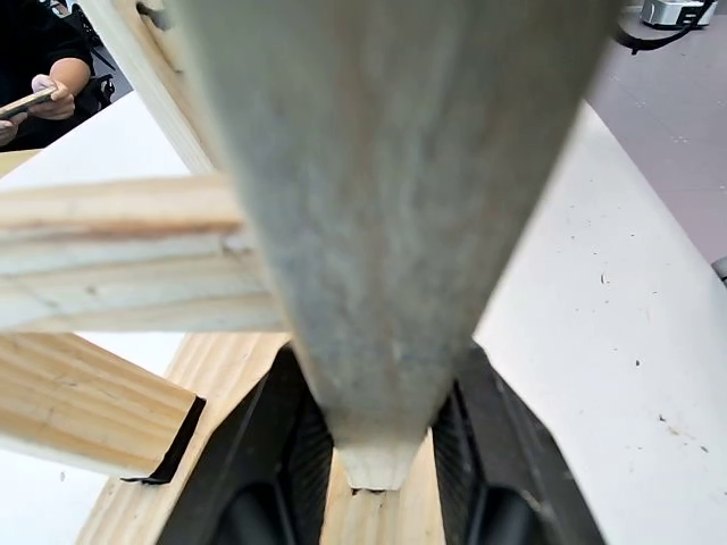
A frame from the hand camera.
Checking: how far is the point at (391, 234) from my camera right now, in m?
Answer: 0.040 m.
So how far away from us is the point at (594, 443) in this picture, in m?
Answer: 0.156 m.
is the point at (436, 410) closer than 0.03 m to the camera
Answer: No.
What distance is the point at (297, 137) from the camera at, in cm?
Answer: 3.3 cm.
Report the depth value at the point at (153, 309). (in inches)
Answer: 2.2 in.
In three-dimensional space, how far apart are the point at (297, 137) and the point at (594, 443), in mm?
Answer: 181 mm.
